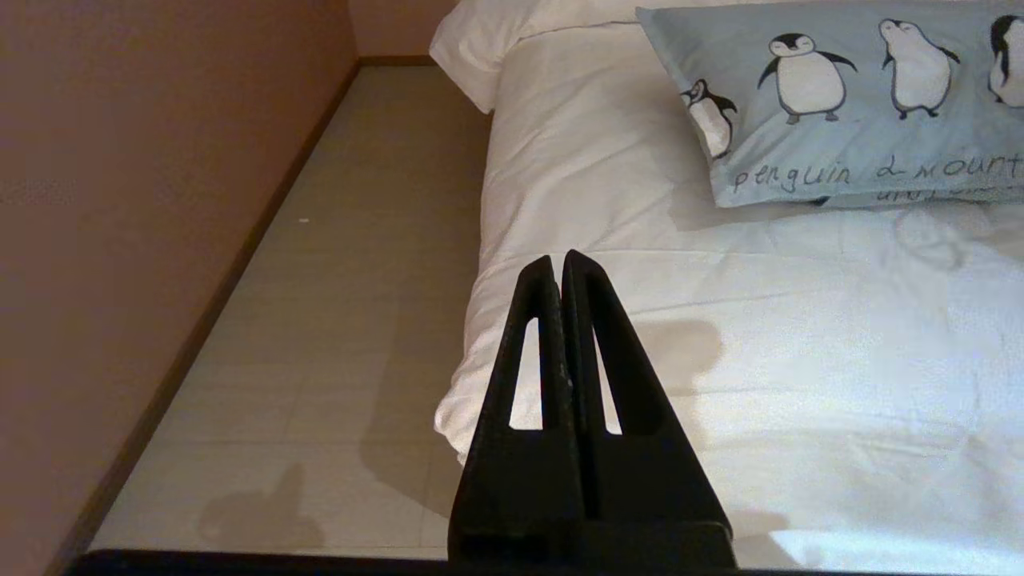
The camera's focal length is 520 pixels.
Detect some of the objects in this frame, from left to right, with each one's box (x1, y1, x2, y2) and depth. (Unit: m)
1. white bed: [432, 0, 1024, 574], 0.404 m
2. blue penguin pillow: [637, 0, 1024, 207], 0.483 m

